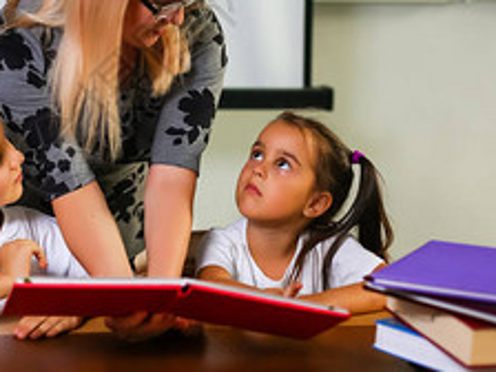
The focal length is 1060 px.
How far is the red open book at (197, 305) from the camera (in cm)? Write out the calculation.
Endpoints: (10, 290), (349, 318)
True span ≈ 37.0 cm
Span in pixels = √((349 − 10)² + (318 − 290)²) = 340 px
Depth = focal length × true span ÷ span in pixels = 1060 × 37.0 ÷ 340 = 115.4 cm
